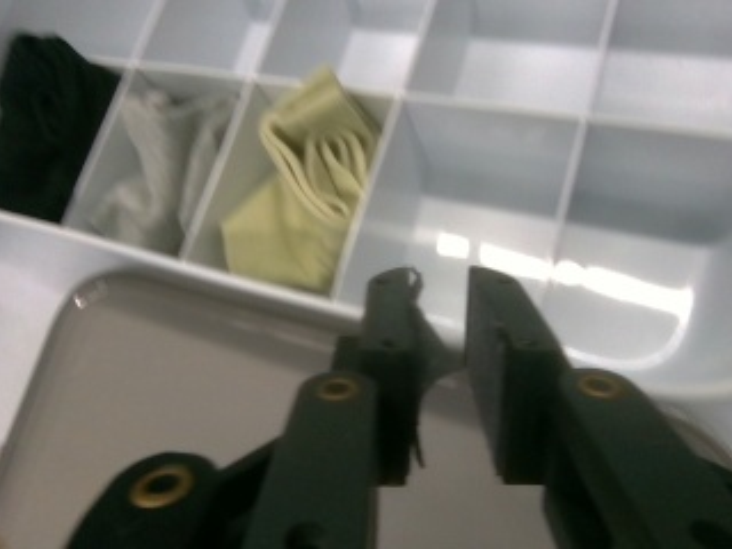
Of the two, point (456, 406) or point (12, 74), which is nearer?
point (456, 406)

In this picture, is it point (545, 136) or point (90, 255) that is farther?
point (90, 255)

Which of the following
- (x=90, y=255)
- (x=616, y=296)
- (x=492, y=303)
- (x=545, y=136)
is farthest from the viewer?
(x=90, y=255)

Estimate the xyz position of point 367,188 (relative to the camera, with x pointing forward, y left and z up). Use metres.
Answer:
(0.165, -0.001, 0.028)

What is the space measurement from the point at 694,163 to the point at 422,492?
14.6 centimetres

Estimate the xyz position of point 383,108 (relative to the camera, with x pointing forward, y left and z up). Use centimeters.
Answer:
(17.3, -0.6, 5.8)

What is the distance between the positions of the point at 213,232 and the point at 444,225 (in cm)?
9.4

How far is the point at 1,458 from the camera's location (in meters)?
0.242

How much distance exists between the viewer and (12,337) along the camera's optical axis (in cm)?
26.8

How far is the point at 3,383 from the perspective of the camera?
262 mm

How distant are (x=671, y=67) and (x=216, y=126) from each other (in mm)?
192

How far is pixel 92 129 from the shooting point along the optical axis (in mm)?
212

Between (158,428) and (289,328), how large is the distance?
0.076m

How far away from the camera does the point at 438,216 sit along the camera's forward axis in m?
0.214

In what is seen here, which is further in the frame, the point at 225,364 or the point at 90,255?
the point at 90,255

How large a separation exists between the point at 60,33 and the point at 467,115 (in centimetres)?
20.3

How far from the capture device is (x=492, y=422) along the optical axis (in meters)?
0.078

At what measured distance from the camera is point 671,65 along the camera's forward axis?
0.205 meters

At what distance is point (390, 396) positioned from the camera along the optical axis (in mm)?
76

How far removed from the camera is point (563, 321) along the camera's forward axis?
0.190 m

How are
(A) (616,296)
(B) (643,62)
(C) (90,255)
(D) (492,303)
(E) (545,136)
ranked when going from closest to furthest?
(D) (492,303), (E) (545,136), (A) (616,296), (B) (643,62), (C) (90,255)

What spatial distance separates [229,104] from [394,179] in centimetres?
7.8

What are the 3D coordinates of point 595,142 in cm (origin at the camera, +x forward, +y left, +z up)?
(15.6, -7.4, 4.2)
